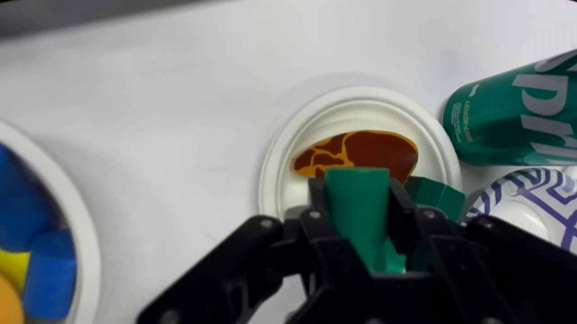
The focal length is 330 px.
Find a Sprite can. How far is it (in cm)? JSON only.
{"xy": [510, 112], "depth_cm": 19.9}
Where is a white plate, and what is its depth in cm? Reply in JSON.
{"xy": [268, 166], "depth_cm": 21.7}
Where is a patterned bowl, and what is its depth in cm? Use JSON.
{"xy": [546, 198], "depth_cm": 25.9}
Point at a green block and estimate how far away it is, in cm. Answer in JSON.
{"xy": [357, 216], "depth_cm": 14.8}
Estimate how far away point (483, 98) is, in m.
0.222
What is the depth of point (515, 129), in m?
0.198
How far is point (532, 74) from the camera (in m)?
0.192
